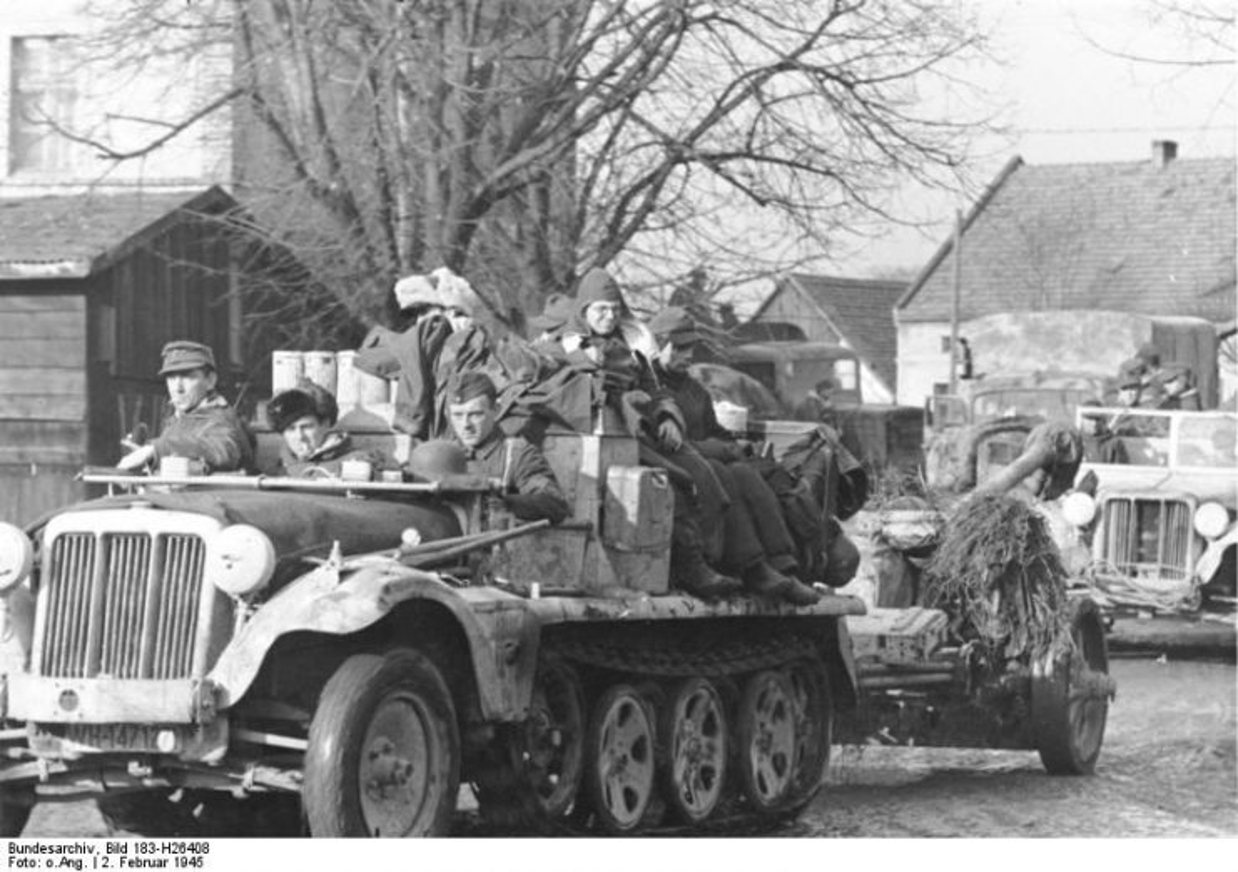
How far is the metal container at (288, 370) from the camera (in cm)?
1162.5
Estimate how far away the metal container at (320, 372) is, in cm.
1171.9
